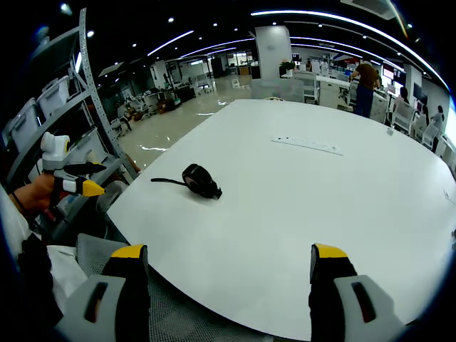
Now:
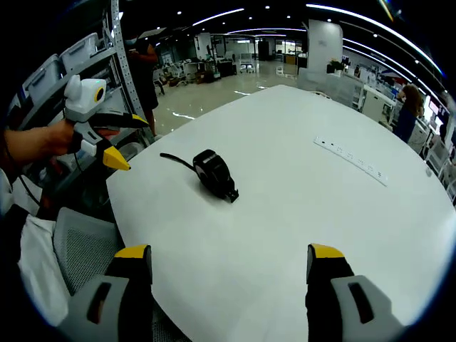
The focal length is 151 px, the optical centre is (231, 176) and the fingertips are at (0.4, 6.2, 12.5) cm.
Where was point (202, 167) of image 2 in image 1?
[191, 176]
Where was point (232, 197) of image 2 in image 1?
[218, 195]
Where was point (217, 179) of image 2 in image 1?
[204, 183]
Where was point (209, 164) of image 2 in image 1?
[195, 173]
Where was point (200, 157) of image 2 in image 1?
[187, 170]
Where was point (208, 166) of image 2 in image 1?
[195, 175]
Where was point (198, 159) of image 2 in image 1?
[186, 172]
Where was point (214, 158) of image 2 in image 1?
[197, 168]
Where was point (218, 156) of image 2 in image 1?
[200, 166]
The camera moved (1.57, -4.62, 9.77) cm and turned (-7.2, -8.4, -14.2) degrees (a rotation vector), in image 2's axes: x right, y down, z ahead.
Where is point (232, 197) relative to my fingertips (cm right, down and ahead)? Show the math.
Same point in image 1: (218, 195)
Lens distortion: small
Without the rotation = (218, 195) rotated by (7.2, 8.4, 14.2) degrees = (238, 175)
Parallax in y = 175 - 197 = -22 px
Pixels from centre = 175 - 176 = -1 px
Depth = (focal length × move down - pixels from centre × move ahead) / parallax = (151 × (-4.62) - (-1) × 9.77) / (-22) = (-697.62 - (-9.77)) / (-22) = -687.85 / (-22) = 31.3 cm
Right of the camera ≈ 0.2 cm
Down from the camera ≈ 4.6 cm
Offset = (right, down, depth) - fingertips = (0.2, 4.6, 31.3) - (0.4, 6.2, 12.5) = (-0.2, -1.6, 18.8) cm
Between the fingers? no
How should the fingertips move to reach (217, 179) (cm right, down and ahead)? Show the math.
Same point in image 1: (204, 183)
Lens distortion: small
Without the rotation = (204, 183) rotated by (7.2, 8.4, 14.2) degrees = (228, 160)
Parallax in y = 160 - 179 = -19 px
Pixels from centre = 160 - 176 = -16 px
Depth = (focal length × move down - pixels from centre × move ahead) / parallax = (151 × (-4.62) - (-16) × 9.77) / (-19) = (-697.62 - (-156.32)) / (-19) = -541.3 / (-19) = 28.5 cm
Right of the camera = (x - centre x) × depth / focal length = (217 - 231) × 28.5 / 151 = -2.6 cm
Down from the camera = (y - centre y) × depth / focal length = (179 - 176) × 28.5 / 151 = 0.6 cm
Offset = (right, down, depth) - fingertips = (-2.6, 0.6, 28.5) - (0.4, 6.2, 12.5) = (-3.0, -5.6, 16.0) cm
Between the fingers? no
